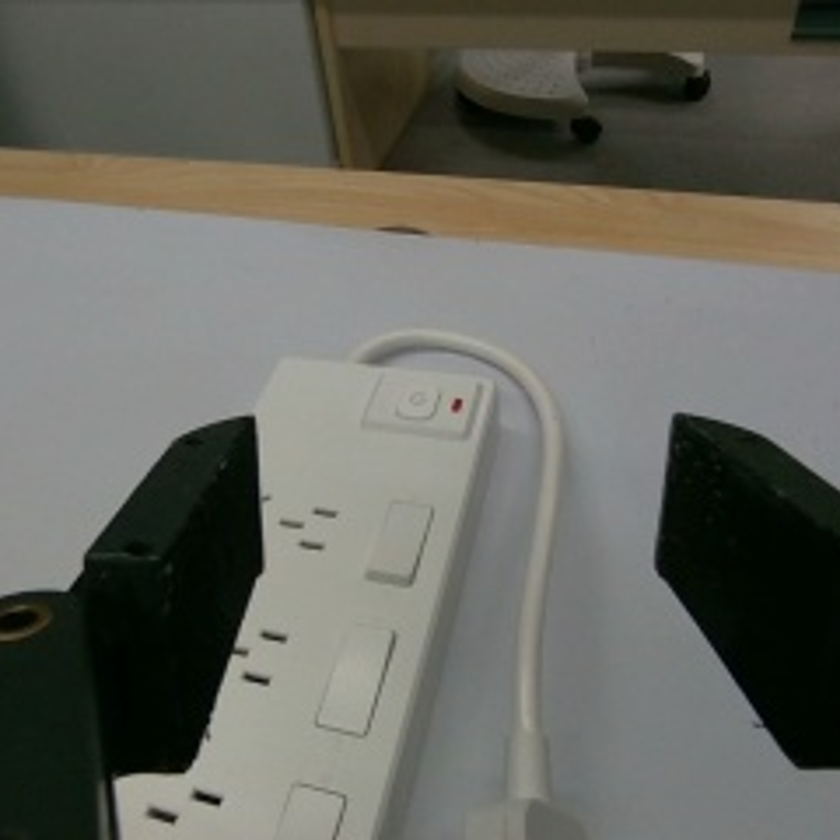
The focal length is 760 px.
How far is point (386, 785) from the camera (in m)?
0.18
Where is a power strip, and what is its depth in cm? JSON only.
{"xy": [376, 432], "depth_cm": 26.2}
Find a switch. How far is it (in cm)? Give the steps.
Pixel: (355, 684)
Endpoints: (341, 728), (371, 627)
Apparent size = sqrt((371 - 341)^2 + (728 - 627)^2) = 105 px
True size ≈ 2.7 cm
Distance from the camera = focal length * true size / apparent size = 760 * 2.7 / 105 = 19.5 cm
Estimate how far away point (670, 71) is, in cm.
182.9
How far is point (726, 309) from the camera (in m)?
0.33
